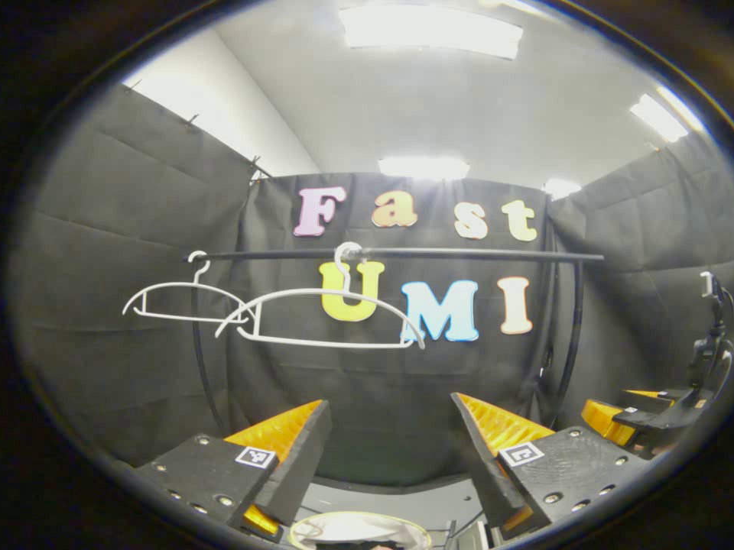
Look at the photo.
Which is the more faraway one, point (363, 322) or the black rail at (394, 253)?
point (363, 322)

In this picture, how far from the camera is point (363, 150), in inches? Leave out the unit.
114.1

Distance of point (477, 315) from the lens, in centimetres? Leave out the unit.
103.6

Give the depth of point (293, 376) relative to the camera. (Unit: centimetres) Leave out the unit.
104.0

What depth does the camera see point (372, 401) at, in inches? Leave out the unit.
39.0

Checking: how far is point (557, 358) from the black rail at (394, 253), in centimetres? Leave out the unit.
111.7

